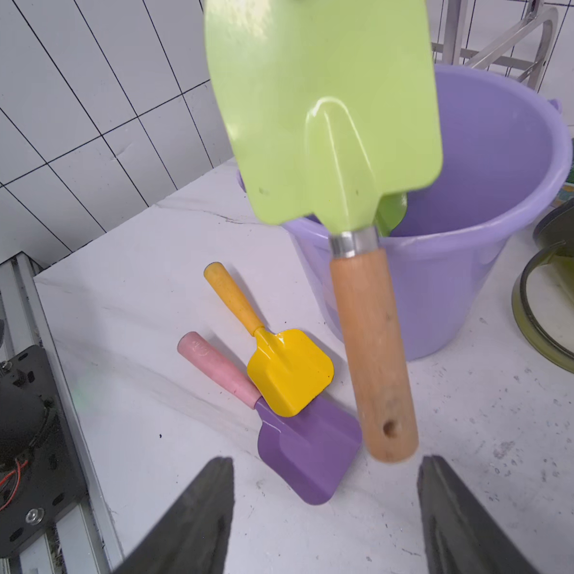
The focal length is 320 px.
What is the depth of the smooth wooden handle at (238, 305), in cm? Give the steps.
Real size ~ 9.4 cm
Edge pixels: (209, 265), (256, 329)
Size in pixels = sqrt((256 - 209)**2 + (329 - 265)**2) = 79 px
Distance from the camera = focal length * real size / size in pixels = 320 * 9.4 / 79 = 38.1 cm
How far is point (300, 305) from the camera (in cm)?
37.8
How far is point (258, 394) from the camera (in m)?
0.306
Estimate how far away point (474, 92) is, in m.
0.273
